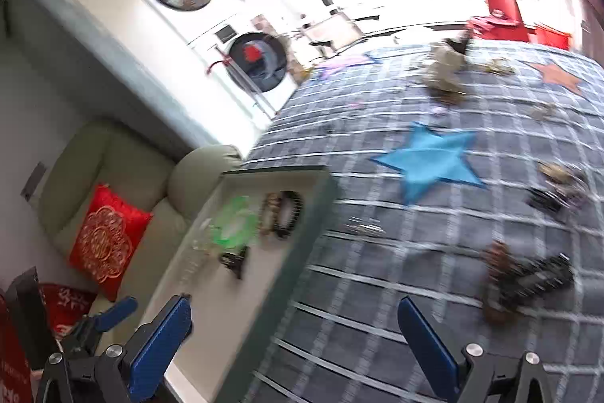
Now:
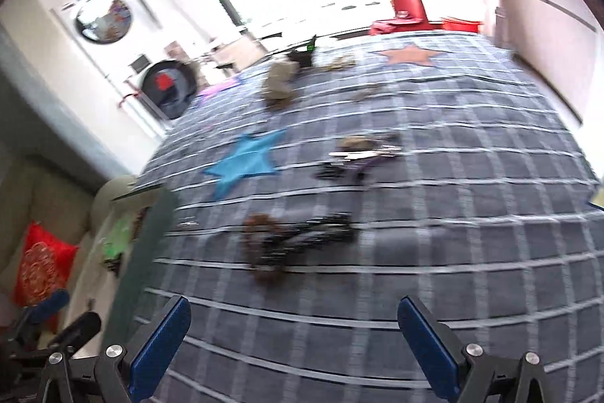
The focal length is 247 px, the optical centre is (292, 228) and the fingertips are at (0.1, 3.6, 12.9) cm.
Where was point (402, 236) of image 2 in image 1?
[598, 287]
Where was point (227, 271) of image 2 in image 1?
[441, 303]
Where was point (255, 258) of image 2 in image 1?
[492, 296]
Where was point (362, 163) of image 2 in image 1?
[570, 200]
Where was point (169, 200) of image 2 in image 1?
[331, 188]
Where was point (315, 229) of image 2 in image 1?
[547, 269]
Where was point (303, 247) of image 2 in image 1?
[548, 289]
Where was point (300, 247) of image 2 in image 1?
[546, 289]
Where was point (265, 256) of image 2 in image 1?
[504, 295]
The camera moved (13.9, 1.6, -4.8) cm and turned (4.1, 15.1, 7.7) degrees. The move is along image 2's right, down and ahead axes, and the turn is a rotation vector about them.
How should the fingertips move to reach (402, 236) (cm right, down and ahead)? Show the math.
Match in image 1: (598, 287)
Lens distortion: too large to triangulate
Depth by eye: about 17.3 cm
Right of the camera: about 8.3 cm
Down from the camera: about 0.6 cm
Offset = (right, down, depth) - fingertips = (8.3, 0.6, 17.3) - (0.1, 3.6, 12.9) = (8.2, -3.0, 4.4) cm
Would the fingertips close on that exact spot? no
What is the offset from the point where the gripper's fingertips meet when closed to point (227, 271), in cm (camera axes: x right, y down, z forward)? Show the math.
Match in image 1: (441, 303)
Lens distortion: too large to triangulate
Depth by eye: about 22.3 cm
Right of the camera: about -6.1 cm
Down from the camera: about 4.0 cm
Offset = (right, down, depth) - fingertips = (-6.1, 4.0, 22.3) - (0.1, 3.6, 12.9) = (-6.2, 0.4, 9.4) cm
Would the fingertips close on that exact spot? no
